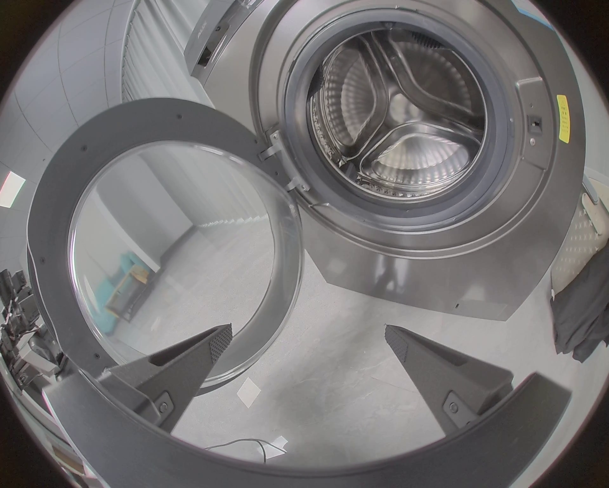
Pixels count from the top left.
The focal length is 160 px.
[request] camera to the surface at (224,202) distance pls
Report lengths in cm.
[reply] 173.3
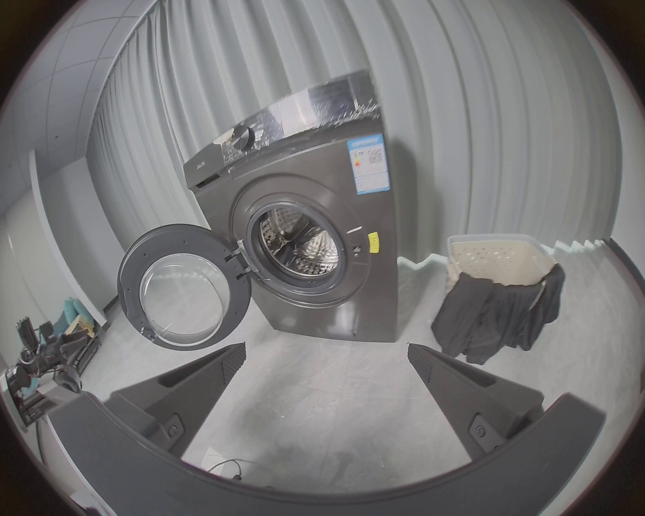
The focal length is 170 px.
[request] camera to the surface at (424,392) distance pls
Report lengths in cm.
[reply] 45.4
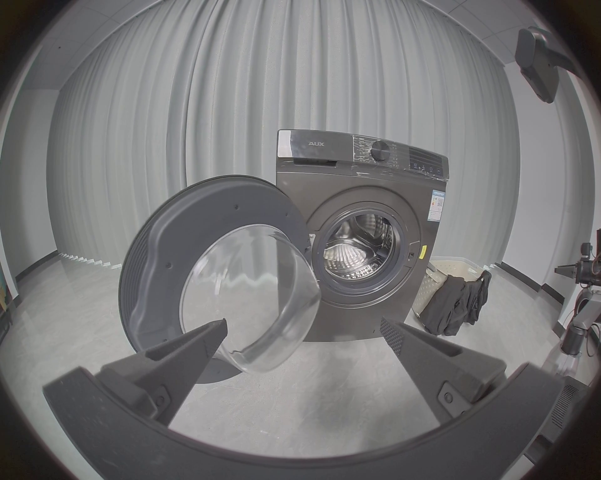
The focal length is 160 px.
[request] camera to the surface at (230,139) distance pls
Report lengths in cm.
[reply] 86.7
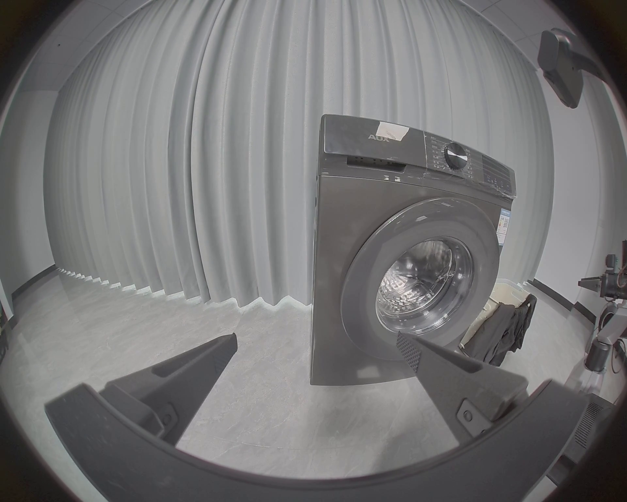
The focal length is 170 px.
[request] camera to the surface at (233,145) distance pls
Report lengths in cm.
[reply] 71.9
